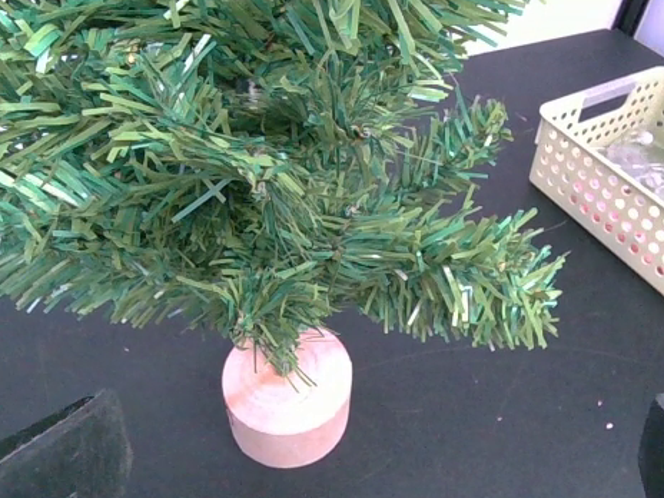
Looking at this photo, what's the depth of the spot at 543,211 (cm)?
53.7 cm
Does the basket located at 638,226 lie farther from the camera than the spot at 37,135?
yes
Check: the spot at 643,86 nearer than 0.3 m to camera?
no
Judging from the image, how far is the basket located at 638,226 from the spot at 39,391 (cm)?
47.9 cm
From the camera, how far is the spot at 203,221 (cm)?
19.5 cm
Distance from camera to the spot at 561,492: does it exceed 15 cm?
yes
